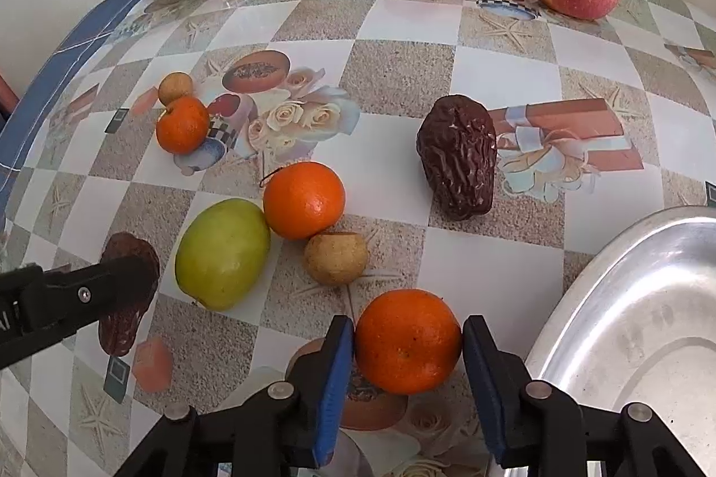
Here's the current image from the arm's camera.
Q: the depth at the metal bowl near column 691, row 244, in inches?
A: Roughly 5.2 inches from the viewpoint.
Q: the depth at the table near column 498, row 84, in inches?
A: Roughly 7.5 inches from the viewpoint.
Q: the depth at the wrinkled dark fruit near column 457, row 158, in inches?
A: Roughly 5.8 inches from the viewpoint.
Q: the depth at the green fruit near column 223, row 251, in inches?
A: Roughly 5.0 inches from the viewpoint.
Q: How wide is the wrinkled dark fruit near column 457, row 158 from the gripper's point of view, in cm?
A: roughly 3.4 centimetres
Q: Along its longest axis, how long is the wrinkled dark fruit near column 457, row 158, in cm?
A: It comes to about 5.8 centimetres.
